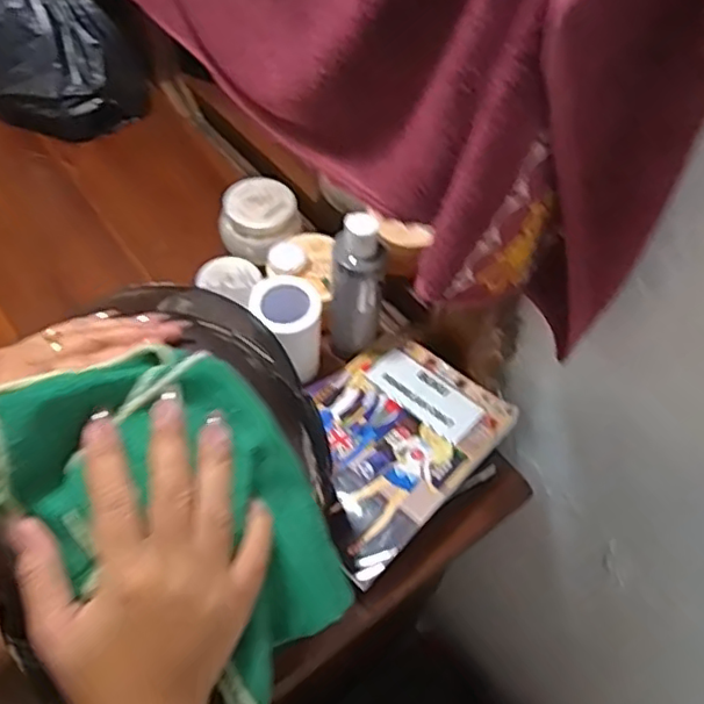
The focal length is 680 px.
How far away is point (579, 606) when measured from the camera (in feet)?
3.142

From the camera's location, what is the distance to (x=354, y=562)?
21.56 inches

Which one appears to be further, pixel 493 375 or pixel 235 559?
pixel 493 375

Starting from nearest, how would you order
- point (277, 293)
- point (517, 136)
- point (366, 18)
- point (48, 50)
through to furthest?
point (517, 136), point (366, 18), point (277, 293), point (48, 50)

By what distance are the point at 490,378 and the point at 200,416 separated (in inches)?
13.46

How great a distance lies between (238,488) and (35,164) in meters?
0.661

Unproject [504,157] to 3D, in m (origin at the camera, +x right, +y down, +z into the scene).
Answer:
(0.085, -0.109, 0.378)

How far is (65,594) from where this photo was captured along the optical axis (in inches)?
13.43

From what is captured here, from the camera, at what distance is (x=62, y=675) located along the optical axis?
326 millimetres

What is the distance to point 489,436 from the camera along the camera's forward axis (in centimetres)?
60.7

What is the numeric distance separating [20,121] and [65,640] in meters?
0.734

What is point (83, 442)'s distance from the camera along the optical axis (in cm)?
35.4

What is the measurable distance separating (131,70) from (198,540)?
73.8 centimetres

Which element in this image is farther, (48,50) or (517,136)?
(48,50)

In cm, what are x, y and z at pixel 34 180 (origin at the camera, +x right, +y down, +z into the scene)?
(-39.3, -21.2, 83.6)

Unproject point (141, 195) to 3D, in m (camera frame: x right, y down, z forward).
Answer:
(-0.254, -0.189, 0.815)

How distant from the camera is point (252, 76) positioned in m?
0.651

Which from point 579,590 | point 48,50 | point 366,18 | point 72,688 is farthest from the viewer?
point 579,590

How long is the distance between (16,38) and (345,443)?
25.63 inches

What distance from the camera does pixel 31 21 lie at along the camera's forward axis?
80.9cm

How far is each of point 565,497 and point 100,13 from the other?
79.9cm

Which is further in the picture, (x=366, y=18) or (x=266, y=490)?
(x=366, y=18)

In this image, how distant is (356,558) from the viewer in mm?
548
